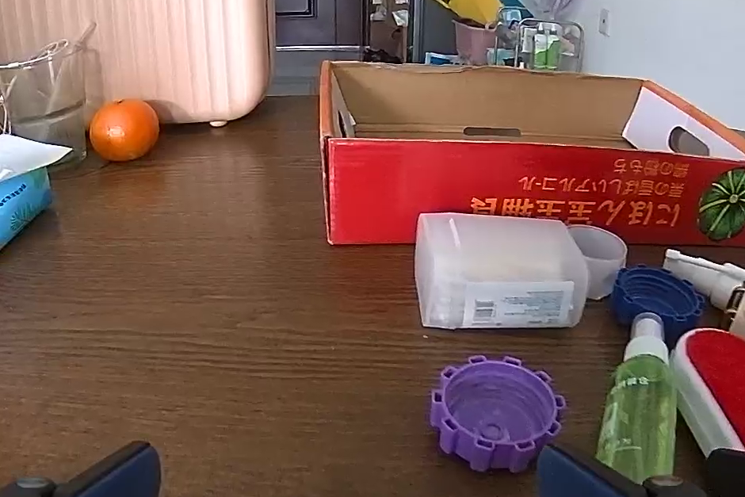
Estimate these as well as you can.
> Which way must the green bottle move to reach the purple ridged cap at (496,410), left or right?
left
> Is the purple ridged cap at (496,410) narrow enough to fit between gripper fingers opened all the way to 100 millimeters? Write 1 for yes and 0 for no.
1
